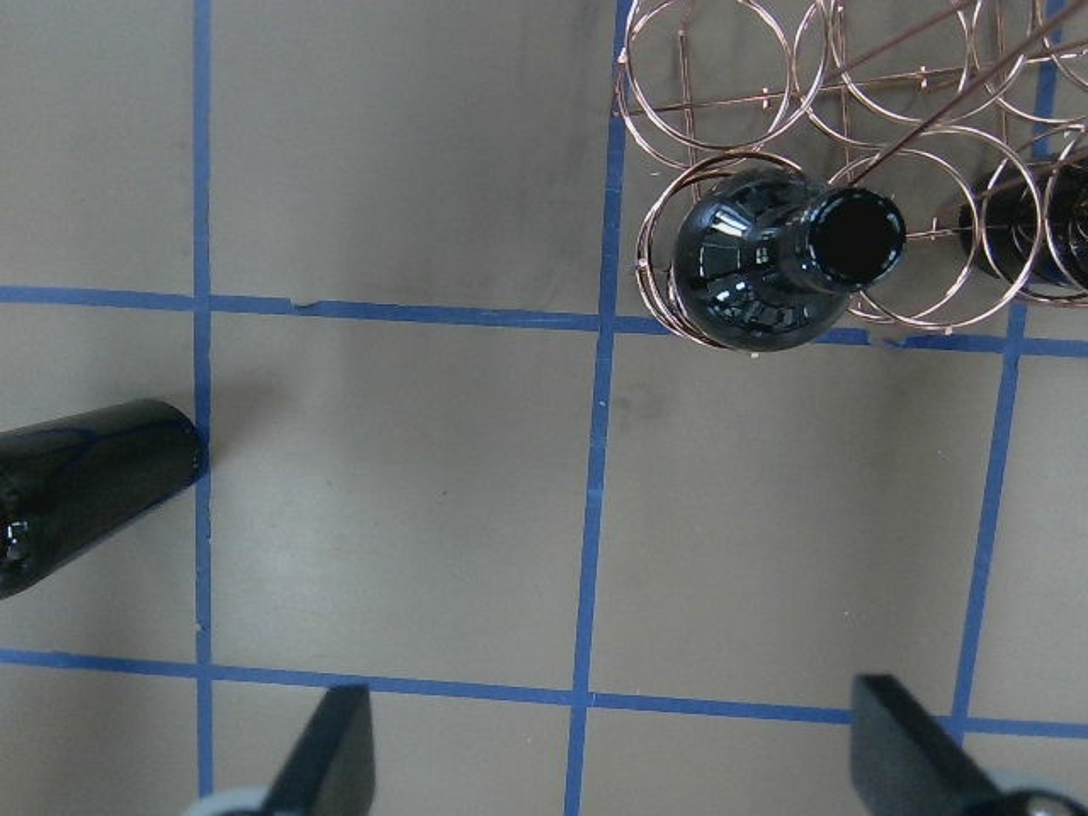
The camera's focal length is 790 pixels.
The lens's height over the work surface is 468 mm.
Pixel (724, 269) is 174 mm above the work surface.
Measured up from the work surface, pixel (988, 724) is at 0 mm.
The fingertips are 318 mm off the work surface.
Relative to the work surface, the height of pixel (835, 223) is 252 mm.
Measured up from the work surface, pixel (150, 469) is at 63 mm.
